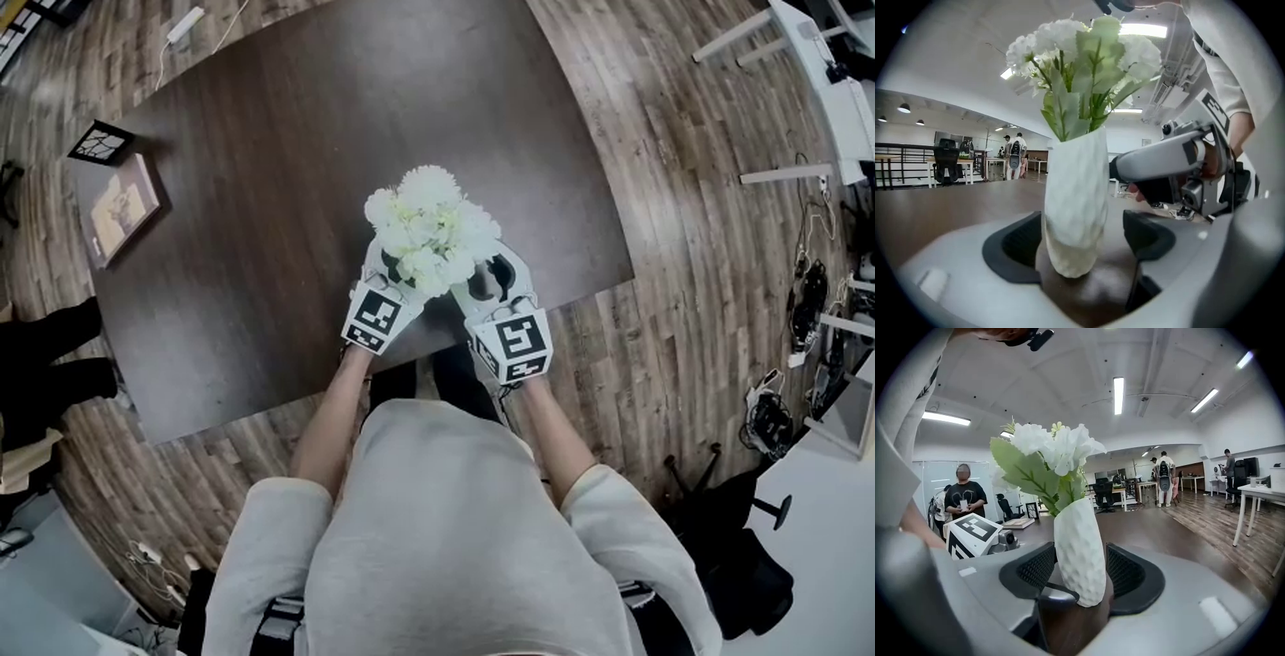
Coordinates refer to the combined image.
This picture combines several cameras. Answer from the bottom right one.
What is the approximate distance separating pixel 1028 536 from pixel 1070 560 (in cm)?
47.9

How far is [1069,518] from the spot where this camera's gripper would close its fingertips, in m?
0.025

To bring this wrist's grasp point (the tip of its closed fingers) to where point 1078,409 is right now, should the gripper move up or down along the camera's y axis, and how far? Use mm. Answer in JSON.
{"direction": "up", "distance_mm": 2955}

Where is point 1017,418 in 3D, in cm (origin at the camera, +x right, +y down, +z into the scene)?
(-217.6, -261.3, 249.8)

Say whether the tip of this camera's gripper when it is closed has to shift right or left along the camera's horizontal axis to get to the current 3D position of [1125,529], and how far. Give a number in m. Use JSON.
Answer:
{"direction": "right", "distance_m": 0.223}

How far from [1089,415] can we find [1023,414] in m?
2.333

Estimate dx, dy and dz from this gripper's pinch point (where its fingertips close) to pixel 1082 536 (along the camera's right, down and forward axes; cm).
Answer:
(1.0, -0.2, 0.3)

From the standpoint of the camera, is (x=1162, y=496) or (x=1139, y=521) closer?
(x=1139, y=521)

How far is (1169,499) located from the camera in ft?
7.423

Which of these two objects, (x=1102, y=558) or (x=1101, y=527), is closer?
(x=1102, y=558)

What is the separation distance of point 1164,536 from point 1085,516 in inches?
14.98

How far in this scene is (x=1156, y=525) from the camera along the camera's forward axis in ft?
1.232

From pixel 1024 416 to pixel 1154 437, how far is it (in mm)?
4679

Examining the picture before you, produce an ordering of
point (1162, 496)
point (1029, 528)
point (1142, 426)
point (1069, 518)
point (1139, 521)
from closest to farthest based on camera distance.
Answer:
point (1069, 518) < point (1139, 521) < point (1029, 528) < point (1162, 496) < point (1142, 426)

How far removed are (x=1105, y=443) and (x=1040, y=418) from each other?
8.508 ft

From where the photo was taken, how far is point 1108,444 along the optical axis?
3359 millimetres

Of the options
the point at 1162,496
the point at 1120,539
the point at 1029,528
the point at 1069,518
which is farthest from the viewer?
the point at 1162,496

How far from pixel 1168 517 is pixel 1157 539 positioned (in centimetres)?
24.5

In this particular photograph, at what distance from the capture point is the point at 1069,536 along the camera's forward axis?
0.111 m

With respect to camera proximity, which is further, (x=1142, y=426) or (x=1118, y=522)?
(x=1142, y=426)

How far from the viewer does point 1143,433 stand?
9.454ft

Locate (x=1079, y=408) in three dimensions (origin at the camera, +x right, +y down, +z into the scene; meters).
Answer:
(-0.004, -2.902, 2.652)

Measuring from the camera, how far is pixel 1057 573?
0.749 feet

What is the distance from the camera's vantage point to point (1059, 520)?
0.116 meters

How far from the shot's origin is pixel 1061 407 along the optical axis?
8.327 ft

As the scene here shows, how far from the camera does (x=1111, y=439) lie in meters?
3.291

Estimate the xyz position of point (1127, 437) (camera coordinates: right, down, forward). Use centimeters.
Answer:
(178.4, -209.4, 310.0)
